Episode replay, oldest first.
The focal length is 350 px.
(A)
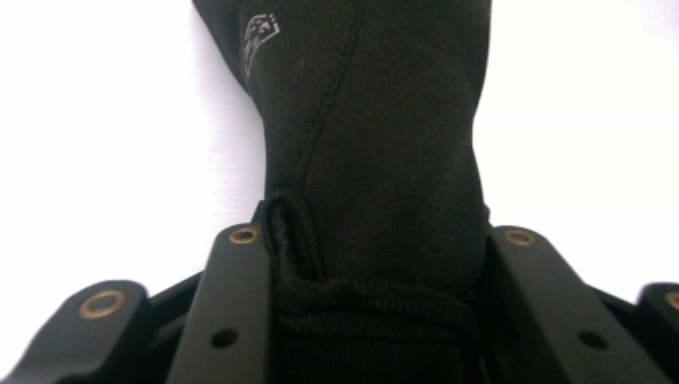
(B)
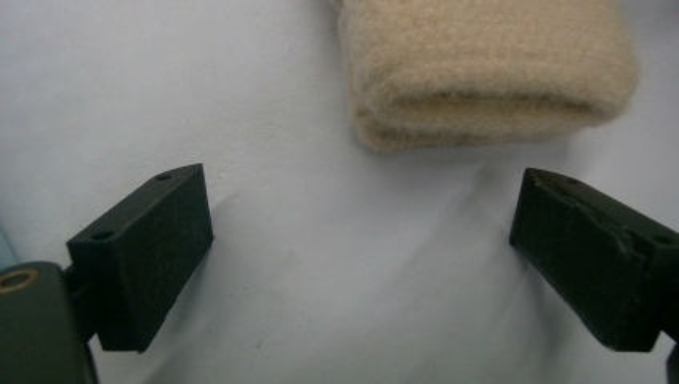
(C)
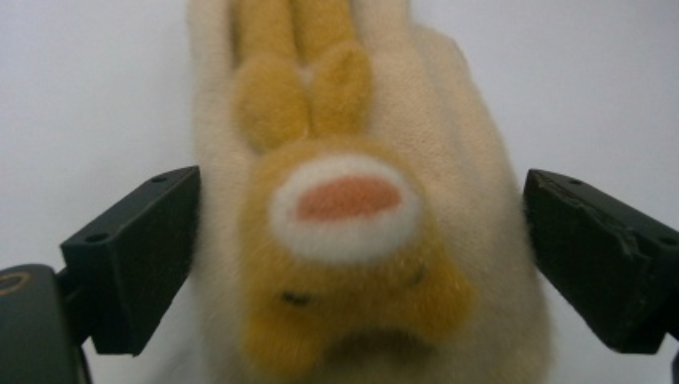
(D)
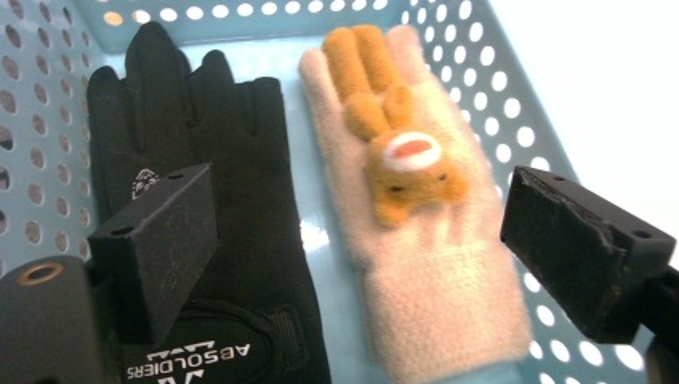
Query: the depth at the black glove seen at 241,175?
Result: Approx. 16.2 cm.
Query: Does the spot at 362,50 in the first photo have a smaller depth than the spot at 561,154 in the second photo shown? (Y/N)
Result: Y.
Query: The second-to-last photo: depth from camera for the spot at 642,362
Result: Approx. 11.0 cm.
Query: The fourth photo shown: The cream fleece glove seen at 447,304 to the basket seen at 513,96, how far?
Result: Approx. 9.7 cm.
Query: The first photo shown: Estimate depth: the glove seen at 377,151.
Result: Approx. 7.4 cm.
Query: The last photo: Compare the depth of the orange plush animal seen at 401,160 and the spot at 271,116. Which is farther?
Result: The spot at 271,116.
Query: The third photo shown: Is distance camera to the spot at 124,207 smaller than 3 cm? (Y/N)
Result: N.
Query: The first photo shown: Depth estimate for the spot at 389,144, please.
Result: Approx. 7.4 cm.
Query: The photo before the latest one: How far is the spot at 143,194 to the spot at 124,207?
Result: Approx. 0.7 cm.
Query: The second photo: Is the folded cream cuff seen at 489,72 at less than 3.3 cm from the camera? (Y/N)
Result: N.
